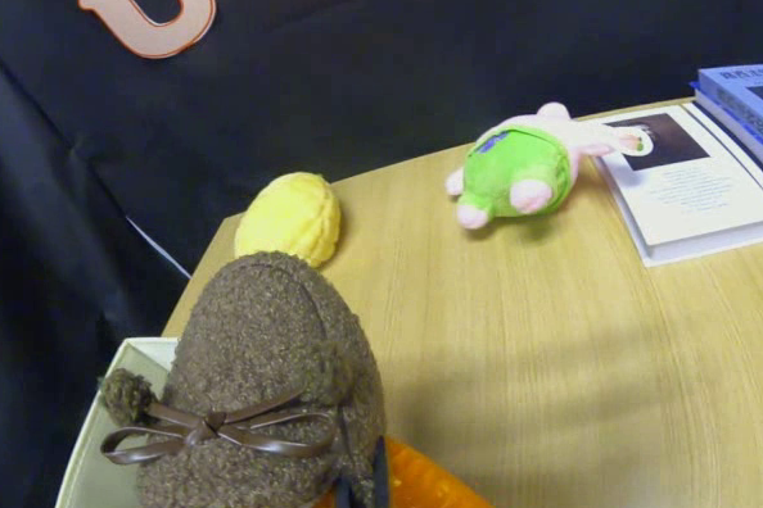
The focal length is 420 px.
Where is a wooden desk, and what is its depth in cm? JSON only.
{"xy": [686, 403], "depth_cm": 24.8}
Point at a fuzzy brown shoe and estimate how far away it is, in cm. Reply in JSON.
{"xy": [262, 390], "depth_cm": 12.5}
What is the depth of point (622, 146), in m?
0.341
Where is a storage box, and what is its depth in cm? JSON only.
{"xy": [95, 506], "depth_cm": 24.7}
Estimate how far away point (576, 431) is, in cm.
28.4
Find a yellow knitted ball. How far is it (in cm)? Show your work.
Pixel: (290, 220)
Opposite edges: (246, 213), (342, 224)
Apparent span = sqrt((342 - 246)^2 + (224 - 213)^2) = 97 px
True span ≈ 13.1 cm
Depth = focal length * true span / apparent span = 420 * 13.1 / 97 = 56.7 cm
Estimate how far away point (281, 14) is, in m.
0.579
